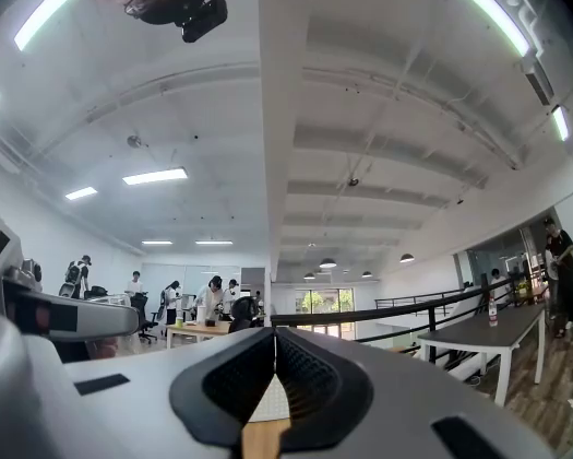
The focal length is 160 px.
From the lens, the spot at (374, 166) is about 354 cm away.
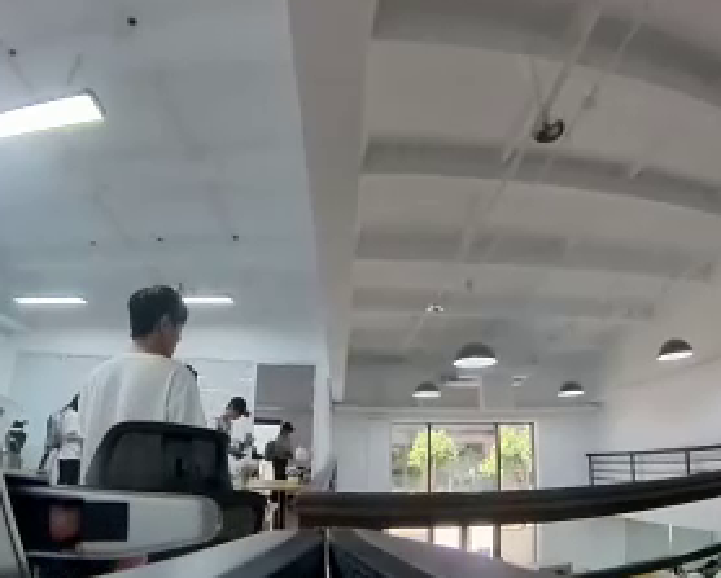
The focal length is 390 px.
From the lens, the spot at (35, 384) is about 499 cm away.
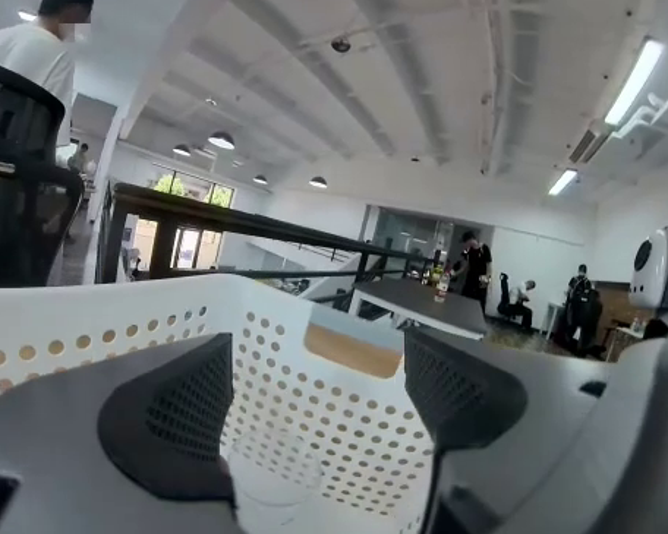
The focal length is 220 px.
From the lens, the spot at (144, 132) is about 442 cm away.
